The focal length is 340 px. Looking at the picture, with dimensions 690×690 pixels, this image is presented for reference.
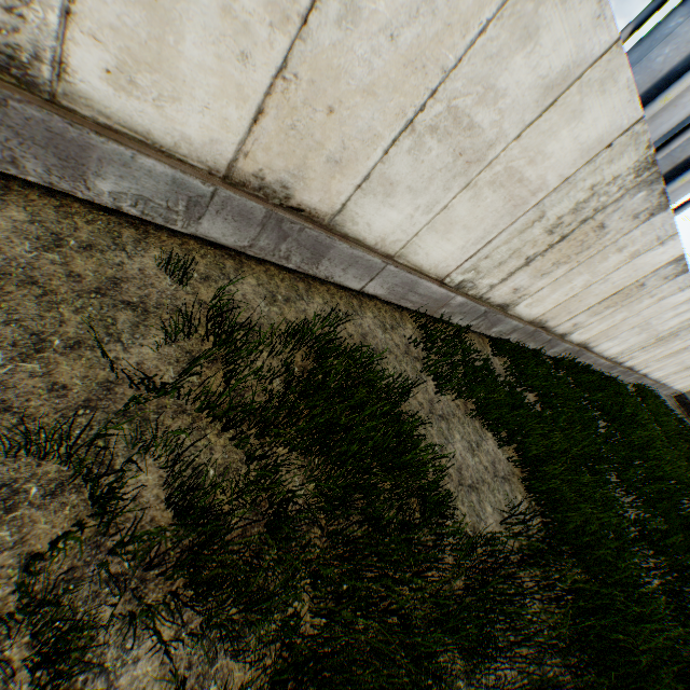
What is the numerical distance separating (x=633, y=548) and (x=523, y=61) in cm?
877

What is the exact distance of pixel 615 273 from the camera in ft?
23.2

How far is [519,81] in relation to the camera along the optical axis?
318cm

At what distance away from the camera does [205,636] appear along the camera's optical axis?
207 centimetres

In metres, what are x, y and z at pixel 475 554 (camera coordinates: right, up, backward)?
(1.41, -2.26, -3.72)

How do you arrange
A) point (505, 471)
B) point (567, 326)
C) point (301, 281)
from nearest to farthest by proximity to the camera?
point (301, 281) < point (505, 471) < point (567, 326)

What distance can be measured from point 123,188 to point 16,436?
2.14 metres

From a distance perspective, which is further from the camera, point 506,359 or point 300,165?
point 506,359

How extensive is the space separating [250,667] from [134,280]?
301 cm

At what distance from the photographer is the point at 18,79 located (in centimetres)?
228

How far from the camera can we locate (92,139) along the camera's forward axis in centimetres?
264

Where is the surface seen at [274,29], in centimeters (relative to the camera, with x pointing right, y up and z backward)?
(-49, 220, -241)

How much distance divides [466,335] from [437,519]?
4.51 metres

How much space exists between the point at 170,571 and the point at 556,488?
598 centimetres

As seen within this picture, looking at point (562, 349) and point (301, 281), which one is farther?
point (562, 349)

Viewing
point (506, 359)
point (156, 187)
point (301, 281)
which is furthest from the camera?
point (506, 359)

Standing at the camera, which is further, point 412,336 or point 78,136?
point 412,336

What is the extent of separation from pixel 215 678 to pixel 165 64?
385cm

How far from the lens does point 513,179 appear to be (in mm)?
4176

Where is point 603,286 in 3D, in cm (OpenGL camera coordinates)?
(557, 127, -745)

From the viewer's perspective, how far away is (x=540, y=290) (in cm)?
684

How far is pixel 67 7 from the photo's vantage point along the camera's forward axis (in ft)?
6.79

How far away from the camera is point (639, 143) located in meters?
4.23
